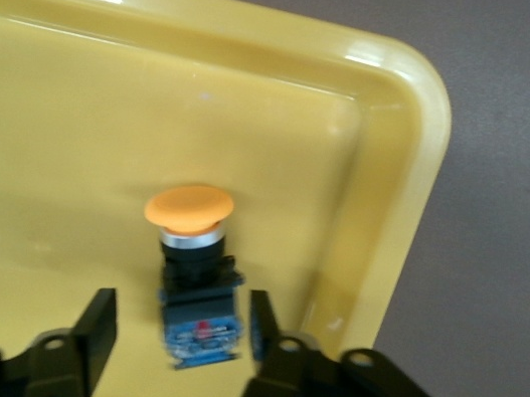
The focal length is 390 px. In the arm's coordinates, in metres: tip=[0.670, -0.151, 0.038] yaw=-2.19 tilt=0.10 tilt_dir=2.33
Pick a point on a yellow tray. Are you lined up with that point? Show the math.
Yellow tray: pixel (59, 91)
Going straight down, the gripper lands at: (186, 296)
Gap right in the picture ≈ -0.058 m
Gap up in the picture ≈ 0.090 m
Picture right, in the arm's axes = (cos(yaw), sin(yaw)) = (cos(-2.19), sin(-2.19)) = (-0.580, -0.814)
Picture up, in the arm's axes = (-sin(yaw), cos(yaw)) = (0.814, -0.580)
Move = gap right × picture right + gap up × picture up = -0.058 × (-0.580, -0.814) + 0.090 × (0.814, -0.580) = (0.107, -0.005) m
Target = tip + move = (0.670, -0.151) + (0.107, -0.005) = (0.777, -0.156) m
Length of the move = √(0.107² + (-0.005)²) = 0.107 m
Lined up (within 0.02 m)? 0.107 ≥ 0.02, so no
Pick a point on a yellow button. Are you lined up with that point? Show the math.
Yellow button: pixel (189, 211)
Going straight down, the gripper lands at: (186, 296)
Gap right in the picture ≈ 0.003 m
Gap up in the picture ≈ 0.039 m
Picture right, in the arm's axes = (cos(yaw), sin(yaw)) = (cos(-2.19), sin(-2.19)) = (-0.580, -0.814)
Picture up, in the arm's axes = (-sin(yaw), cos(yaw)) = (0.814, -0.580)
Move = gap right × picture right + gap up × picture up = 0.003 × (-0.580, -0.814) + 0.039 × (0.814, -0.580) = (0.030, -0.025) m
Target = tip + move = (0.670, -0.151) + (0.030, -0.025) = (0.700, -0.176) m
Length of the move = √(0.030² + (-0.025)²) = 0.039 m
Lined up (within 0.02 m)? 0.039 ≥ 0.02, so no
